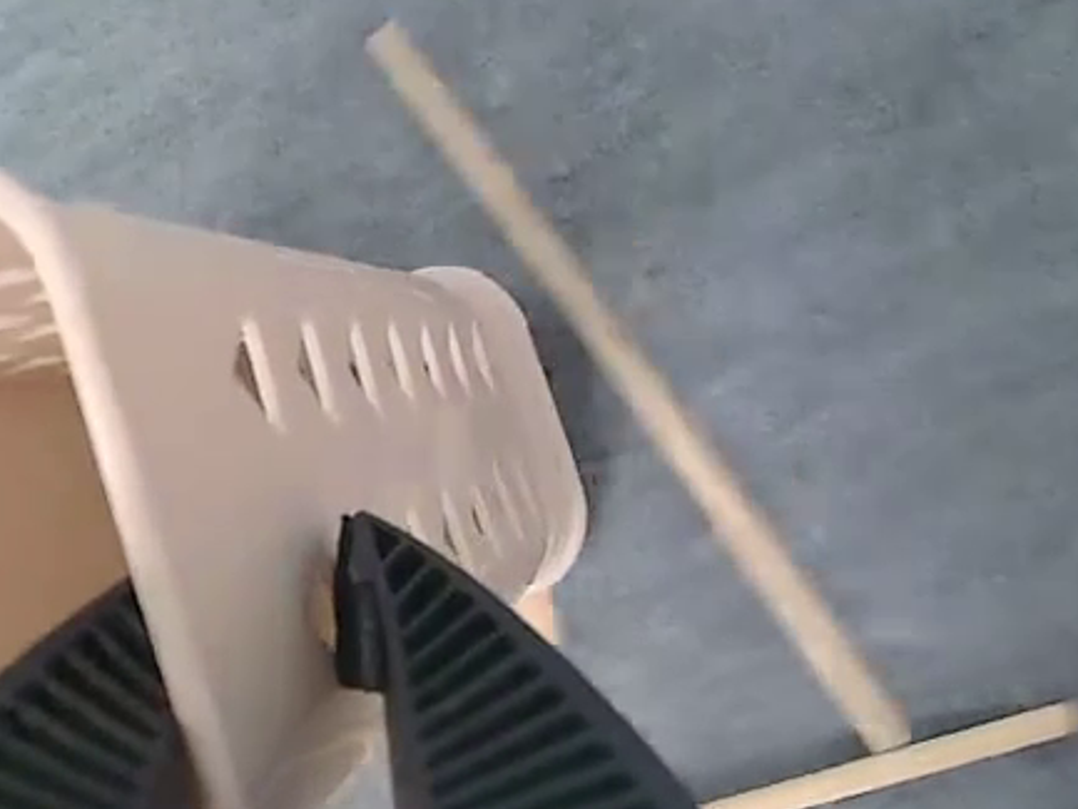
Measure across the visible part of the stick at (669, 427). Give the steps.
Actual size ≈ 19.5 cm
Endpoints: (381, 27), (898, 744)
Size in the image = √((898 - 381)² + (744 - 27)²) = 884 px
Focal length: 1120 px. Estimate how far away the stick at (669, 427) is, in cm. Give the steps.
Distance from the camera = focal length × actual size / size in the image = 1120 × 19.5 / 884 = 24.7 cm
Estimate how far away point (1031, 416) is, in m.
0.218
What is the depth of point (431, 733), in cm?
9.5
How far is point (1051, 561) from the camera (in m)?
0.215
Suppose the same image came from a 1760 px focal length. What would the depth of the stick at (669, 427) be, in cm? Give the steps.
Distance from the camera = focal length × actual size / size in the image = 1760 × 19.5 / 884 = 38.8 cm
